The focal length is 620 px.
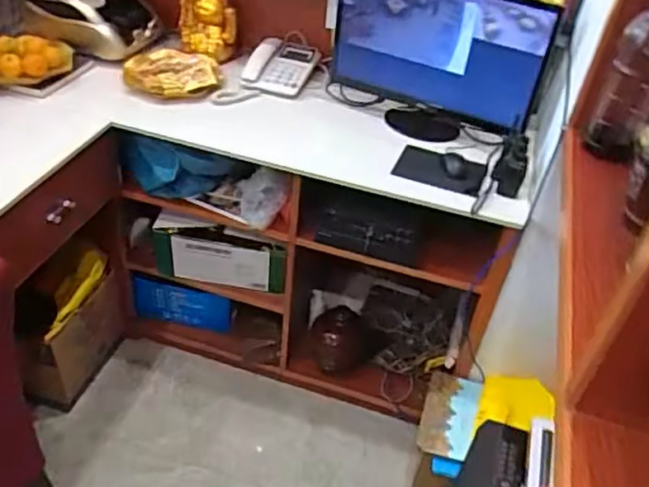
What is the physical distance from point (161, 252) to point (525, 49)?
3.423 feet

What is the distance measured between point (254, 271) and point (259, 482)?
0.555 m

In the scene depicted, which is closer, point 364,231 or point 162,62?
point 364,231

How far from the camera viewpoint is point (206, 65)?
160.2 centimetres

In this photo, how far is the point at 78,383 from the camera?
1781 mm

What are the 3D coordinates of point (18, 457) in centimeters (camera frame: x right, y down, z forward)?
(-56.7, 39.7, 115.1)

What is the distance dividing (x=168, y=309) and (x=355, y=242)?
0.725 m

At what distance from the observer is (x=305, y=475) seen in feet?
5.443

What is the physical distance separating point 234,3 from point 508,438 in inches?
49.54

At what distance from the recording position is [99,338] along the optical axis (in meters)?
1.816

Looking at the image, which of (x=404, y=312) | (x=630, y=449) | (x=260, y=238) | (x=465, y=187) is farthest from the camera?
(x=404, y=312)

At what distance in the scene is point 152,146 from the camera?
145.7 cm

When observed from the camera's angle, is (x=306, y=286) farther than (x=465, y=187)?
Yes

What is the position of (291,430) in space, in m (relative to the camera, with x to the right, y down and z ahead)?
(-0.092, 0.529, 1.757)

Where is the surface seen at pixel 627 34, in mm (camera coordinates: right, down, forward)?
(465, -321, 951)

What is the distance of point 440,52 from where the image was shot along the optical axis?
143.1cm

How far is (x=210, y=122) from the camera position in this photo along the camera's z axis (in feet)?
4.979

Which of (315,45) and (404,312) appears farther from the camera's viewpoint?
(404,312)

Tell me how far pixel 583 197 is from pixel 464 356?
71.5 cm

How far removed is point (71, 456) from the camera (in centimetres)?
164.4

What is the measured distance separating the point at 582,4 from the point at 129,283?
1.385 m

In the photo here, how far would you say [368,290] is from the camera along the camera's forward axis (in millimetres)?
2024

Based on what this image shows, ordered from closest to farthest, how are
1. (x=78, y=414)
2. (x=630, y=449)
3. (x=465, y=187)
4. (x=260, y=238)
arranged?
(x=630, y=449), (x=465, y=187), (x=260, y=238), (x=78, y=414)
